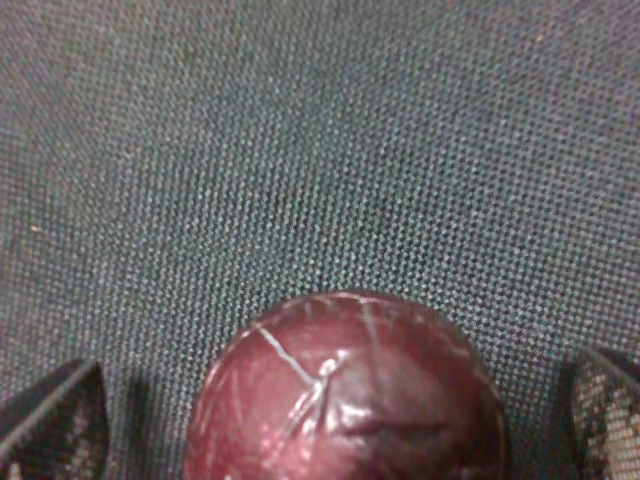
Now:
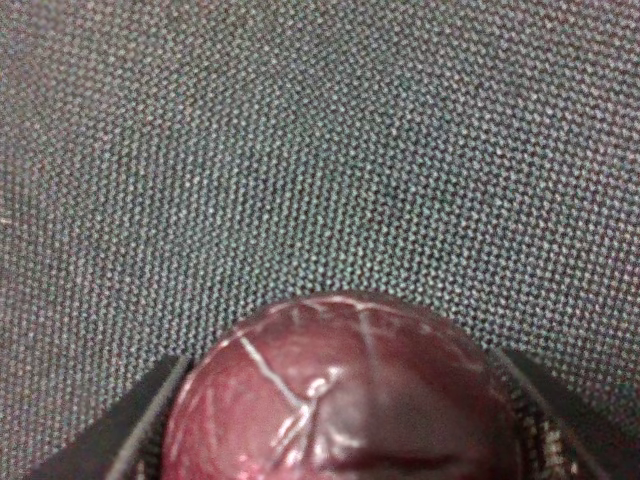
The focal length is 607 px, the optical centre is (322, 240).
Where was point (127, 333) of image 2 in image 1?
[143, 329]
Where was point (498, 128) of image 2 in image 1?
[472, 149]
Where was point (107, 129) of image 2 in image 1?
[129, 148]
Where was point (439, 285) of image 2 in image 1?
[423, 286]
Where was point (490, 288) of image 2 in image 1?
[468, 288]
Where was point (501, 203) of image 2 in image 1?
[476, 214]
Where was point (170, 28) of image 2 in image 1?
[186, 62]
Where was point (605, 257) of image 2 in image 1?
[569, 261]
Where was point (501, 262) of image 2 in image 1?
[477, 265]
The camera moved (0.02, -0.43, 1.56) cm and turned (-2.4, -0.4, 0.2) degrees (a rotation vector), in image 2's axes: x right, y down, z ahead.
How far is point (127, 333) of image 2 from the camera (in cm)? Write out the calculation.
In image 1: (143, 329)
Lens distortion: small
Corrected for the turn = (143, 329) rotated by (2.4, 0.4, -0.2) degrees = (149, 304)
Disparity in y = 304 - 333 = -29 px
Pixels from centre = 304 - 240 = 64 px
Depth = (focal length × move down - pixels from centre × move ahead) / disparity = (607 × (-0.43) - 64 × 1.56) / (-29) = (-261.01 - 99.84) / (-29) = -360.85 / (-29) = 12.4 cm
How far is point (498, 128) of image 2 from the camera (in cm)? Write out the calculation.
In image 1: (472, 149)
Lens distortion: small
Corrected for the turn = (472, 149) rotated by (2.4, 0.4, -0.2) degrees = (477, 122)
Disparity in x = 477 - 498 = -21 px
Pixels from centre = 477 - 322 = 155 px
Depth = (focal length × move right - pixels from centre × move ahead) / disparity = (607 × 0.02 - 155 × 1.56) / (-21) = (12.14 - 241.8) / (-21) = -229.66 / (-21) = 10.9 cm
